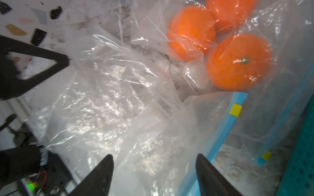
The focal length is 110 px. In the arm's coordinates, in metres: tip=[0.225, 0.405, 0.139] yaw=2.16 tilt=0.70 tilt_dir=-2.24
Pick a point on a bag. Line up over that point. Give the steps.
Bag: pixel (118, 101)
Spot straight below the gripper: (171, 138)
Gap right in the picture ~ -0.115 m
Gap up in the picture ~ 0.069 m
Picture right, in the arm's axes = (cos(yaw), sin(yaw)) = (cos(2.16), sin(2.16)) = (-0.556, 0.831)
Picture up, in the arm's axes = (-sin(yaw), cos(yaw)) = (-0.831, -0.556)
Move = gap right * picture right + gap up * picture up = -0.115 * (-0.556, 0.831) + 0.069 * (-0.831, -0.556) = (0.007, -0.134) m
Target = tip + move = (0.225, 0.405) + (0.007, -0.134) = (0.232, 0.271) m
Distance to move = sqrt(0.007**2 + (-0.134)**2) = 0.134 m
Lined up before the move (within 0.02 m)? 0.134 >= 0.02, so no
